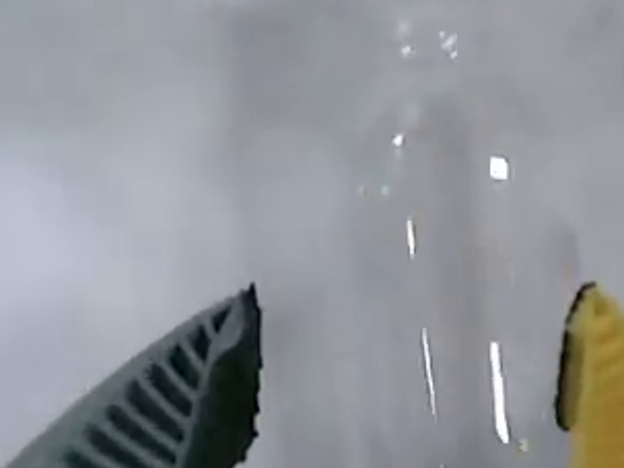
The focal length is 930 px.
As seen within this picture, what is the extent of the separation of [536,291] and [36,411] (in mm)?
95

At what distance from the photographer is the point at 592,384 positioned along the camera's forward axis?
0.107 m

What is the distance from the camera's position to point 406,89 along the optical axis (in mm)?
160

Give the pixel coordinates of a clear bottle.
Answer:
(433, 287)

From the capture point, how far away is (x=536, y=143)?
16.5cm

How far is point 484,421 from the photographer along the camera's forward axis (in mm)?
186

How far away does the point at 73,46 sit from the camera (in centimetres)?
15.3

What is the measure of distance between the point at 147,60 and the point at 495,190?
0.066 m

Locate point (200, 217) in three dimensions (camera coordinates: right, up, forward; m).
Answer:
(-0.020, 0.003, 0.166)

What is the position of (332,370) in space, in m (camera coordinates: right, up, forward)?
(0.004, -0.025, 0.179)

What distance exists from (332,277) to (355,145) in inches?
1.00

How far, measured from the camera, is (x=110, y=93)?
0.512ft

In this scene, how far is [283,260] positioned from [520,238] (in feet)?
0.143

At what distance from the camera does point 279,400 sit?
0.592 ft

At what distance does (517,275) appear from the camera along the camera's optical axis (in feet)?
0.573
